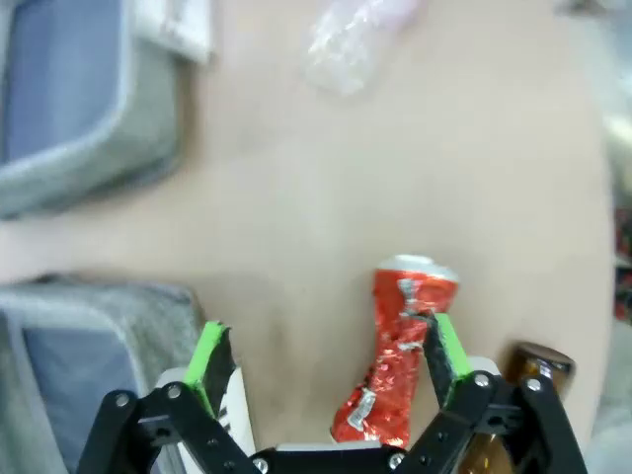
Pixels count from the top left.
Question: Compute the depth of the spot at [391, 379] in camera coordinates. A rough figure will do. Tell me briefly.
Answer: Roughly 19 centimetres.

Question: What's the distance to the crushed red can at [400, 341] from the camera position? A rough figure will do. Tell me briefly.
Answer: Estimated at 19 centimetres.

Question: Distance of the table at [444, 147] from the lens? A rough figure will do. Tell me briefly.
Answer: Roughly 23 centimetres from the viewpoint.

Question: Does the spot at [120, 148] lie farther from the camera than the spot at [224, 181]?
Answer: Nope.

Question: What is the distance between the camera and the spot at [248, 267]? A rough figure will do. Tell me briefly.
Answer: 24 centimetres.

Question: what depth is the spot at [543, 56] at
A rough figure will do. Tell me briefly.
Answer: 22 centimetres from the camera.

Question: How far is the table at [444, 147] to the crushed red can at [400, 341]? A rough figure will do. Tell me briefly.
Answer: They're about 13 centimetres apart.

